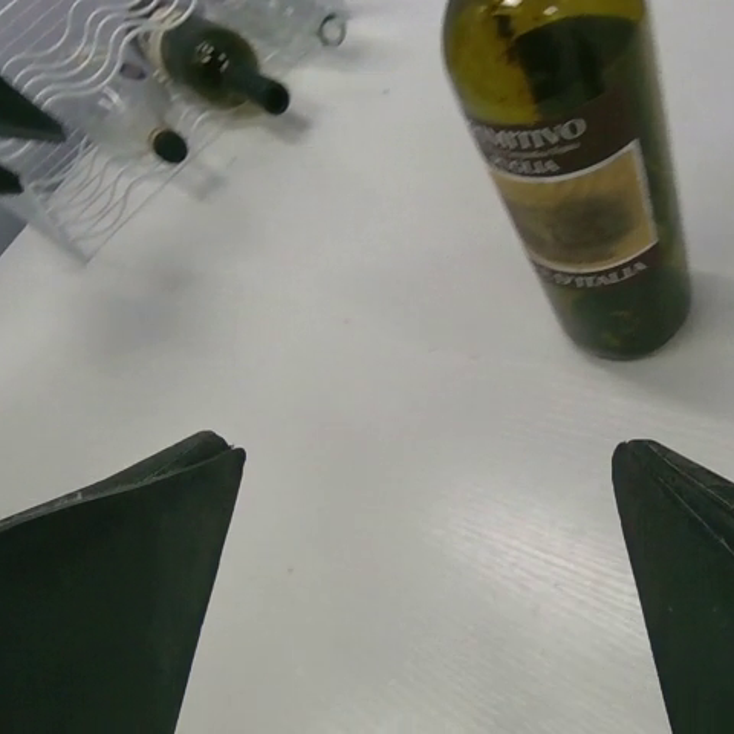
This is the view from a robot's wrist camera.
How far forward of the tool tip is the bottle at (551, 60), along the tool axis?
130 mm
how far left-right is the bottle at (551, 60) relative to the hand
right 40 mm
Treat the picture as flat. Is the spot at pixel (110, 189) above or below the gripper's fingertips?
above
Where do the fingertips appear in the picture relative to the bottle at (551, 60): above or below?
below
